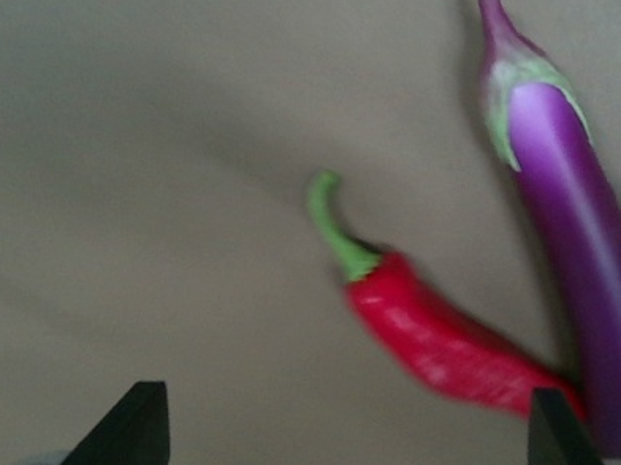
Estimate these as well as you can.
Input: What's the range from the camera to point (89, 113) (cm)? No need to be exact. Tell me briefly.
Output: The camera sees point (89, 113) at a depth of 30 centimetres.
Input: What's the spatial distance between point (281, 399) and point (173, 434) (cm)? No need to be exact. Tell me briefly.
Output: Straight-line distance, point (281, 399) to point (173, 434): 7 centimetres.
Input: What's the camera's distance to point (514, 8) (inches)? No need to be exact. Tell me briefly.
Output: Point (514, 8) has a depth from the camera of 10 inches.
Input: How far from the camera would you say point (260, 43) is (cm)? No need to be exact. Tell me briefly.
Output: The z-distance from the camera to point (260, 43) is 27 centimetres.
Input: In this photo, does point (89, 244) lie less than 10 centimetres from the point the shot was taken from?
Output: No
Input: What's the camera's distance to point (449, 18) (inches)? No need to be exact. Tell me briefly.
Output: In this image, the depth of point (449, 18) is roughly 10 inches.
